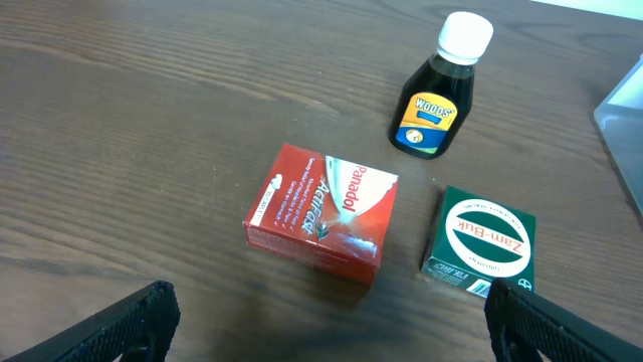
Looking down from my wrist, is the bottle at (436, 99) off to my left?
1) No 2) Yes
1) No

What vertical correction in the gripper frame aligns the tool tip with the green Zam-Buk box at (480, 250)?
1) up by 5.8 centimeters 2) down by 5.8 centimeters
2) down by 5.8 centimeters

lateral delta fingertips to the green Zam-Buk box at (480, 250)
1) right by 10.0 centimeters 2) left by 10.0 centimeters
1) right by 10.0 centimeters

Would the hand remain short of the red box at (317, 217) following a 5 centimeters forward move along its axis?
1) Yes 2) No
1) Yes

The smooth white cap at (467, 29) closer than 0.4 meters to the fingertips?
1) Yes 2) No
1) Yes

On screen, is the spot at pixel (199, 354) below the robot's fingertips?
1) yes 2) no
1) yes

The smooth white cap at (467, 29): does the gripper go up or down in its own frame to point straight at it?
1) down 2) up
2) up

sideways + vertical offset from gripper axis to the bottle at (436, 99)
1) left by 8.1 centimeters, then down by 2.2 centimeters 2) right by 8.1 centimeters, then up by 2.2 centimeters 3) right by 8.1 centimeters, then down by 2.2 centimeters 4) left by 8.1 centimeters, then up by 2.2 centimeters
2) right by 8.1 centimeters, then up by 2.2 centimeters

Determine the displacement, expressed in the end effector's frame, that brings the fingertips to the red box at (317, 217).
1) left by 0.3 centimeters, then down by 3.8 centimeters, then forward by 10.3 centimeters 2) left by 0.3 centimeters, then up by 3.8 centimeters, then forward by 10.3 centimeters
1) left by 0.3 centimeters, then down by 3.8 centimeters, then forward by 10.3 centimeters

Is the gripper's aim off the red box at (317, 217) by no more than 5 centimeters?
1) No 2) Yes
2) Yes

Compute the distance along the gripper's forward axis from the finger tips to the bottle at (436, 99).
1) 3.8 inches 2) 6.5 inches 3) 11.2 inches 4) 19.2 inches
2) 6.5 inches

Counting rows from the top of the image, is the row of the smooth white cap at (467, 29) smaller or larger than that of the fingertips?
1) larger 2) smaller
2) smaller

